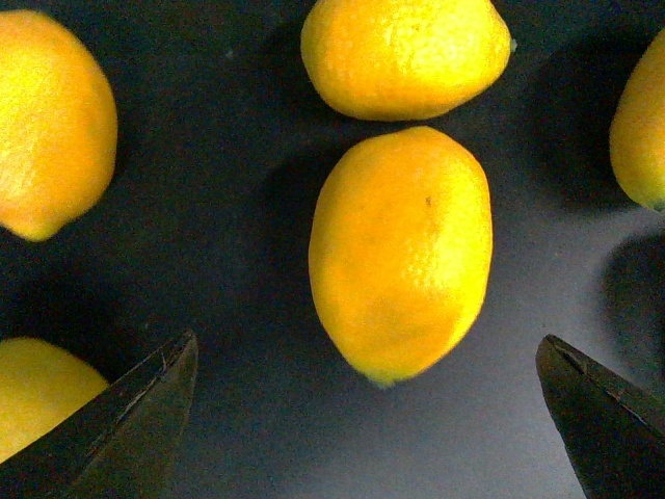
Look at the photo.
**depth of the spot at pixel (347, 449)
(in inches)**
About 6.8in.

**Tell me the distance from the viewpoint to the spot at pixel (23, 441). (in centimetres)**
About 13.2cm.

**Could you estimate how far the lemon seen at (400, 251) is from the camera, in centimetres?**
About 12.0cm.

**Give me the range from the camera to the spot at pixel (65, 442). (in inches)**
About 2.5in.

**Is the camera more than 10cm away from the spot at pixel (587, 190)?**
Yep.

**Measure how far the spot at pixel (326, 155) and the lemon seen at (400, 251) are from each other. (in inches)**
About 3.2in.

